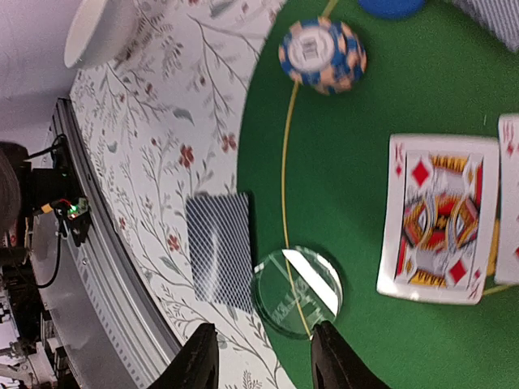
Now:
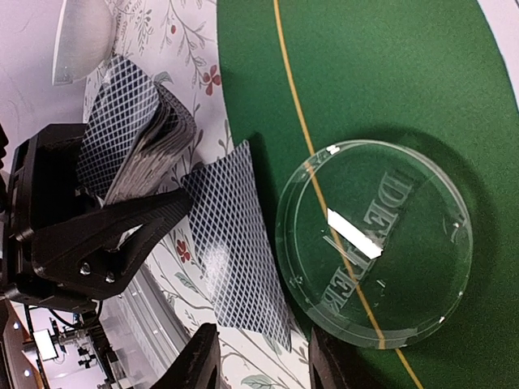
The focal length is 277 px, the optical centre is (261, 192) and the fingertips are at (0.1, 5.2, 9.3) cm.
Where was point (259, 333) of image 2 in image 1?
[225, 306]
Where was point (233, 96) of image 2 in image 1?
[243, 164]
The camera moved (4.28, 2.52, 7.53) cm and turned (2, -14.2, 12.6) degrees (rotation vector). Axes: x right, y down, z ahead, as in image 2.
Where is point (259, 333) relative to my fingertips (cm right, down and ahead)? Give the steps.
Match in image 1: (225, 306)
Lens distortion: noticeable, but triangulation still works here
Without the rotation = (225, 306) rotated by (-2, 14.2, -12.6) degrees = (321, 316)
Disparity in x = 321 - 259 = 62 px
Pixels from centre = 321 - 261 = 60 px
Depth = (focal length * move right - pixels from centre * move ahead) / disparity = (277 * 4.28 - 60 * 7.53) / 62 = (1185.56 - 451.8) / 62 = 733.76 / 62 = 11.8 cm
Right of the camera ≈ -0.1 cm
Down from the camera ≈ 6.5 cm
From the fingertips = (right, down, depth) - fingertips = (-0.1, 6.5, 11.8) - (0.1, 5.2, 9.3) = (-0.2, 1.3, 2.5) cm
Between the fingers? no
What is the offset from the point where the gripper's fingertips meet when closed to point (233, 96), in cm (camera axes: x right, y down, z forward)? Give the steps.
Match in image 1: (243, 164)
Lens distortion: small
Without the rotation = (243, 164) rotated by (-2, 14.2, -12.6) degrees = (307, 170)
Disparity in x = 307 - 233 = 74 px
Pixels from centre = 307 - 261 = 46 px
Depth = (focal length * move right - pixels from centre * move ahead) / disparity = (277 * 4.28 - 46 * 7.53) / 74 = (1185.56 - 346.38) / 74 = 839.18 / 74 = 11.3 cm
Right of the camera ≈ -1.2 cm
Down from the camera ≈ -4.2 cm
From the fingertips = (right, down, depth) - fingertips = (-1.2, -4.2, 11.3) - (0.1, 5.2, 9.3) = (-1.3, -9.4, 2.0) cm
Between the fingers? no
